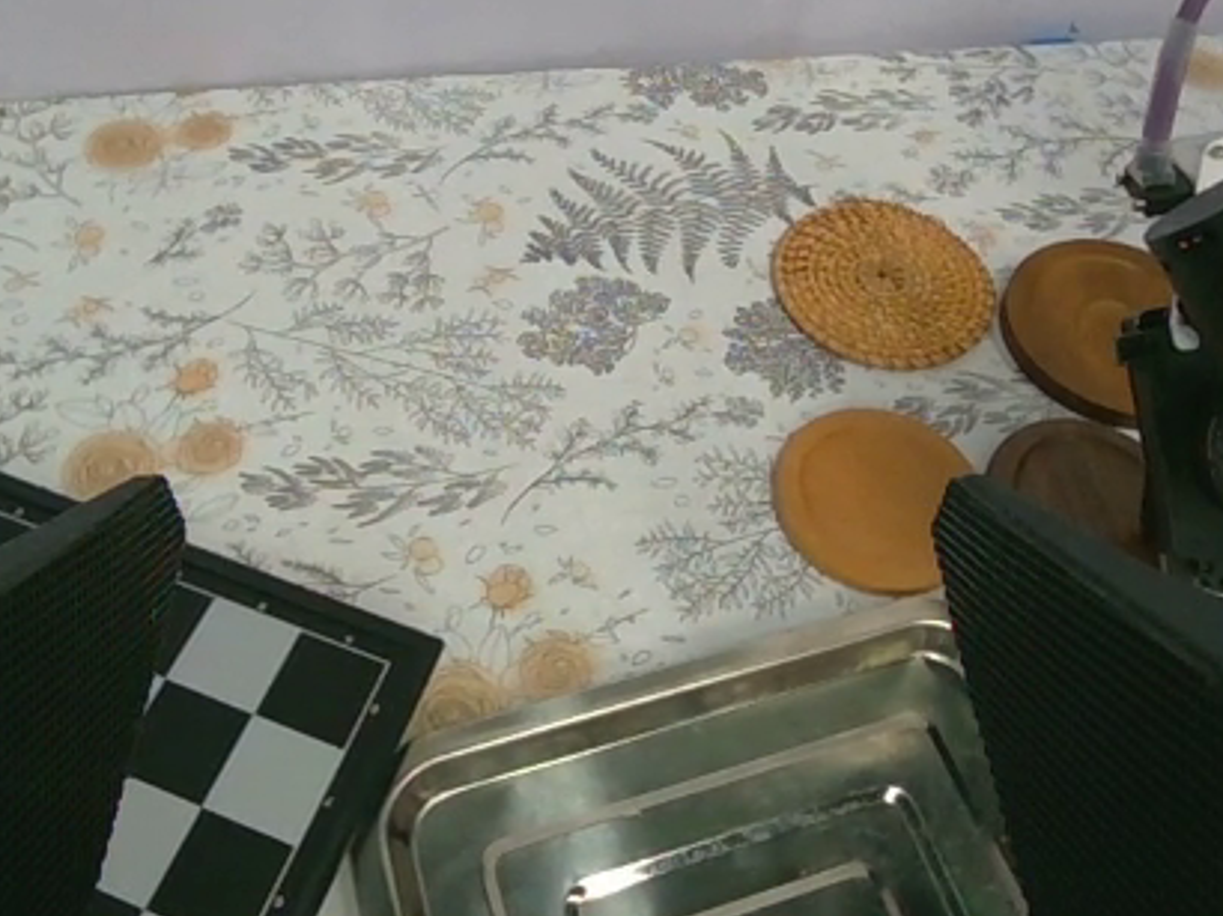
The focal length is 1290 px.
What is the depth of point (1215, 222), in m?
0.339
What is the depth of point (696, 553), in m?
0.524
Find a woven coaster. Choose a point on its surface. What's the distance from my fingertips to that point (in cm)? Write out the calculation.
Where the fingertips would meet: at (562, 491), depth: about 14.9 cm
Woven coaster: at (887, 293), depth: about 61.7 cm
Ahead = object depth - fingertip depth = 61.7 - 14.9 = 46.8 cm
Right of the fingertips: about 14.9 cm
Down from the fingertips: about -3.6 cm
Straight-line distance = sqrt(ahead^2 + right^2 + down^2) = sqrt(46.8^2 + 14.9^2 + (-3.6)^2) = 49.2 cm
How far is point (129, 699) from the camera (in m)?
0.130
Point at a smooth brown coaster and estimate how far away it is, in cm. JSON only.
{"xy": [869, 463], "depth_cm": 55.2}
